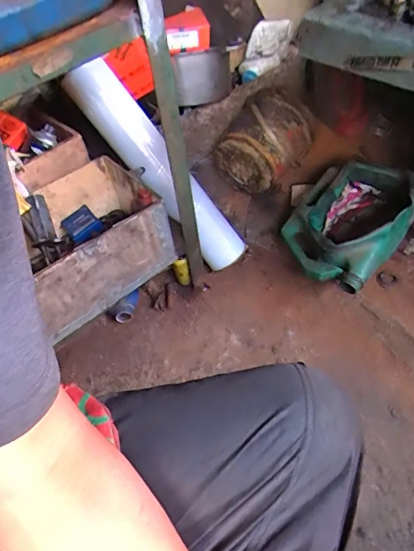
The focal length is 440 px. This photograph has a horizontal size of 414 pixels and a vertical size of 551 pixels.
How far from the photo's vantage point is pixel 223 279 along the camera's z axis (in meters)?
1.020

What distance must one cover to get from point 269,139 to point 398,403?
618 mm

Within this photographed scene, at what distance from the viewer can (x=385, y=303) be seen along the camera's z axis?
91.4cm

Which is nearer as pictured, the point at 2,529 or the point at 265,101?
the point at 2,529

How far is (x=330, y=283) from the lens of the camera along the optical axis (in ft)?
3.130

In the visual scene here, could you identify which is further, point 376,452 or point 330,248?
point 330,248

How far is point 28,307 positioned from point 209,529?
208mm

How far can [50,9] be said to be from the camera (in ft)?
1.741

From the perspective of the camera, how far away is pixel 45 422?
10.97 inches

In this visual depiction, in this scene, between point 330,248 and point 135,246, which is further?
point 330,248

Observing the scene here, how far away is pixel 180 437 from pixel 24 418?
124 mm

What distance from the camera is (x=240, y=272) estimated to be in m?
1.041

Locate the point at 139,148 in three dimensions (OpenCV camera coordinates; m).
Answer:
(-0.140, -0.262, 0.906)

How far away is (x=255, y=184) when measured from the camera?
1090mm

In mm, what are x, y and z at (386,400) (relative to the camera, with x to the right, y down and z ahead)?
(333, 232, 816)

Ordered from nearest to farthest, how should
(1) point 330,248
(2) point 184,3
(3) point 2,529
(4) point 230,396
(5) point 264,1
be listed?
(3) point 2,529
(4) point 230,396
(1) point 330,248
(2) point 184,3
(5) point 264,1

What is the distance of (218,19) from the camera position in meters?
1.011

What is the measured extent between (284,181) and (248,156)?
0.139m

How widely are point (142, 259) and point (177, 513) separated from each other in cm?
53.7

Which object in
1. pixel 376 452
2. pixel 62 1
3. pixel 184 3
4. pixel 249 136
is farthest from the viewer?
pixel 184 3

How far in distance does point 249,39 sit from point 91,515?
4.515 feet

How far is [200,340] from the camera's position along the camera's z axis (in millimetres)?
935

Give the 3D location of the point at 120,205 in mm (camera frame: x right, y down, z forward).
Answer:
(-185, -150, 937)
